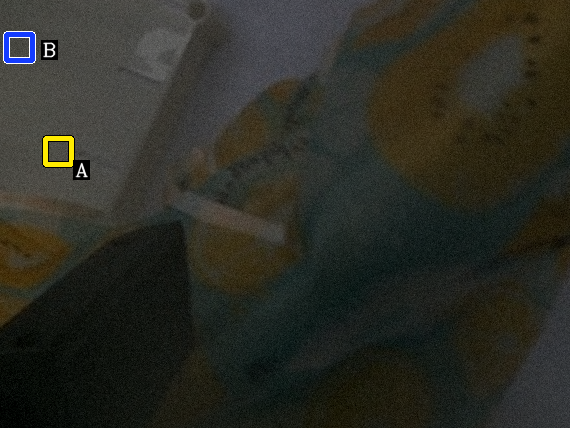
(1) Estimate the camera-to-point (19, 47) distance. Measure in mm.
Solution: 430 mm
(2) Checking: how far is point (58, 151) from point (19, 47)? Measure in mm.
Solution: 82 mm
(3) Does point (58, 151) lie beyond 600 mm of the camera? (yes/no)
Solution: no
